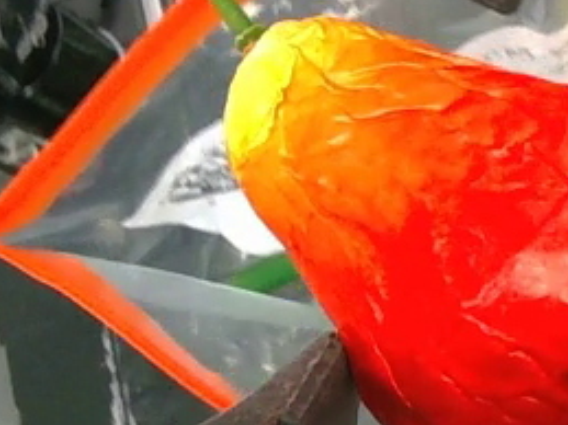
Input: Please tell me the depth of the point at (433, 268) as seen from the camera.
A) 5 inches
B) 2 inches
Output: A)
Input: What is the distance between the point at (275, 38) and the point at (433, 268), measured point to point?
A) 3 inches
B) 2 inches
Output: B)
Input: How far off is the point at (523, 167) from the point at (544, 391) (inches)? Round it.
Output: 1 inch.
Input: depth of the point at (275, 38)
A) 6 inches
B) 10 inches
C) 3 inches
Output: A)
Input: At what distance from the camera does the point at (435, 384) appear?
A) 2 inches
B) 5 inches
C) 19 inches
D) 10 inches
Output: B)
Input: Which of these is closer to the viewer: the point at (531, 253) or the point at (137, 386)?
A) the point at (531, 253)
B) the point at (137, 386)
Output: A)
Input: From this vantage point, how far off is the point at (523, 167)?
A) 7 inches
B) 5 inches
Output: B)
